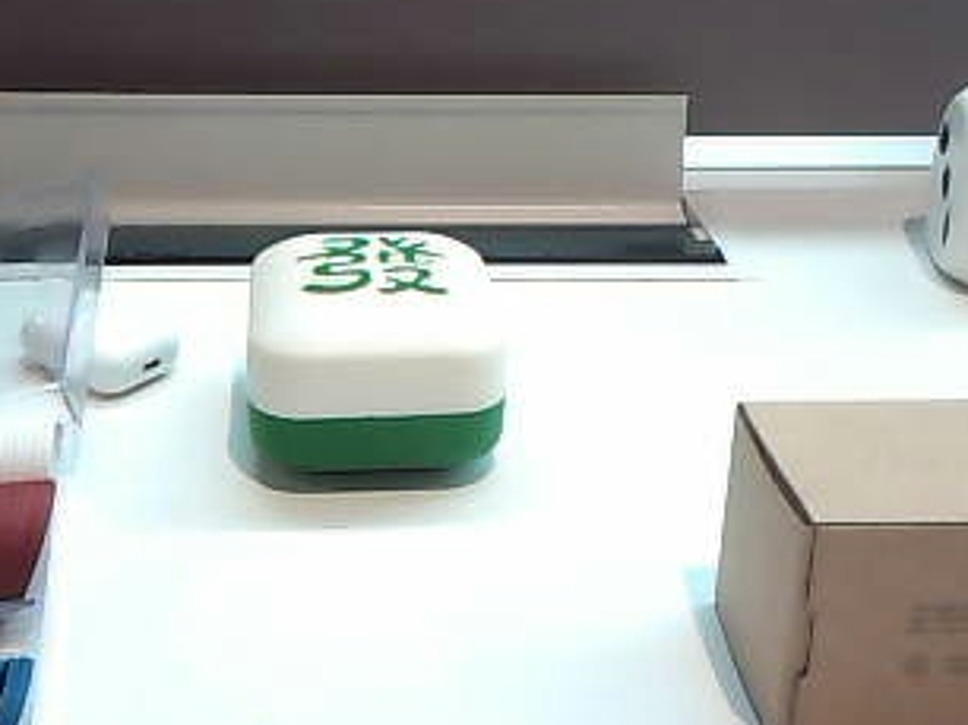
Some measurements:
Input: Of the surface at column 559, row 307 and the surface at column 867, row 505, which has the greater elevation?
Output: surface at column 867, row 505
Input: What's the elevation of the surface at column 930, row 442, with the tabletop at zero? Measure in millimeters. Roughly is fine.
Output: 67
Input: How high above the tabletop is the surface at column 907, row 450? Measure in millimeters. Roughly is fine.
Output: 67
